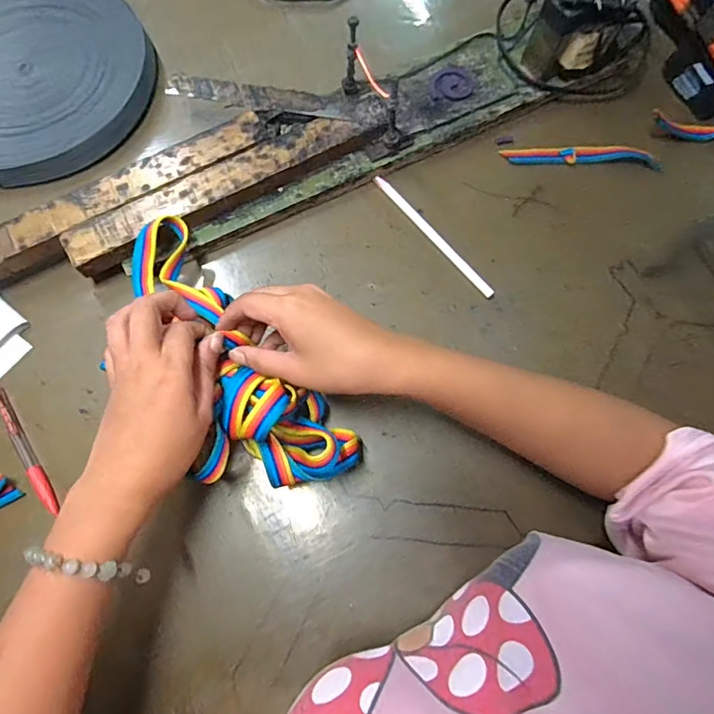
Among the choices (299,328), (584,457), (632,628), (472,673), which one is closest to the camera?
(632,628)

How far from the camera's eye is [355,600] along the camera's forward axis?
1.242 feet

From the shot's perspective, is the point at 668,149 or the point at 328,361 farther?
the point at 668,149

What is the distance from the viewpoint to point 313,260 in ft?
1.505

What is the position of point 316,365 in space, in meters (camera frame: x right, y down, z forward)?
(-0.027, 0.005, 0.316)

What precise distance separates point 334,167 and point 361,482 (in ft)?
0.992

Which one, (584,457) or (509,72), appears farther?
(509,72)

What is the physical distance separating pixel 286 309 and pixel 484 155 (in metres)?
0.311

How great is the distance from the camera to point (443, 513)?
0.399 m

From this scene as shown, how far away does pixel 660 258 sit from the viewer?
0.460m

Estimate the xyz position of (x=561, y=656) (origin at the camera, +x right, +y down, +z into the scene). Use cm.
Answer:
(9.4, 13.8, 23.2)

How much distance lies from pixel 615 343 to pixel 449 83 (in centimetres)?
31.8

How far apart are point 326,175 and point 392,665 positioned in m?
0.403

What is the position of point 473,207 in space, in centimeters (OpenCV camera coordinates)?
(11.7, -15.2, 47.3)

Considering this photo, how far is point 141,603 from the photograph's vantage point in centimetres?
37.1

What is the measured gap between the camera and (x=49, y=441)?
0.399m

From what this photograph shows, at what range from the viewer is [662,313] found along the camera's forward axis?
1.491ft

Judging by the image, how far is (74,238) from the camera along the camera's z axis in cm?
40.8

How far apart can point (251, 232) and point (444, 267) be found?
0.192 metres

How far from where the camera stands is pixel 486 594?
0.942 feet

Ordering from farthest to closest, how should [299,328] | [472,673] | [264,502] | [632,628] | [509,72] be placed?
[509,72] → [264,502] → [299,328] → [472,673] → [632,628]

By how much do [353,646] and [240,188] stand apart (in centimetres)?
39.2

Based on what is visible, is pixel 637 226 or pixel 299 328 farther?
pixel 637 226
